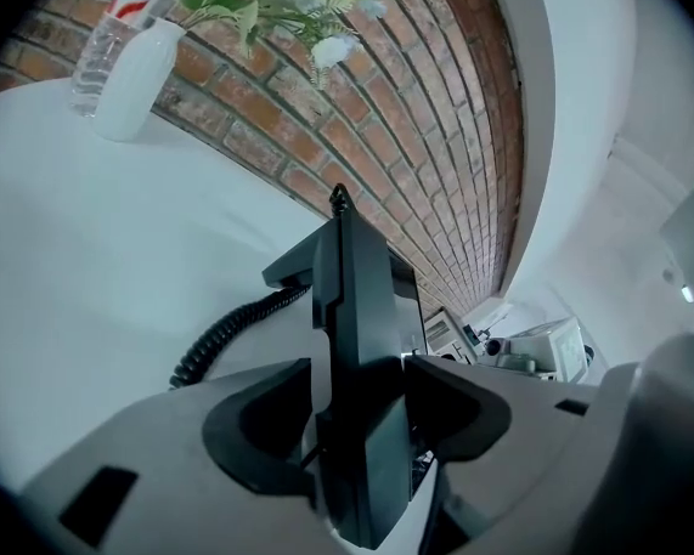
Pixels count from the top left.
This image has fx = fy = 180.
**Question:** Please determine how far apart the desk telephone at <356, 326> and the surface at <483, 143> are. I need it in millimeters. Digits only.
**Answer:** 660

**Question:** Please identify which of the desk telephone at <356, 326> and the surface at <439, 250> is nearest the camera.
**Answer:** desk telephone at <356, 326>

**Question:** What's the straight distance from the surface at <439, 250> over to the surface at <462, 117>? I need it in millimeters. Digits only.
**Answer:** 529

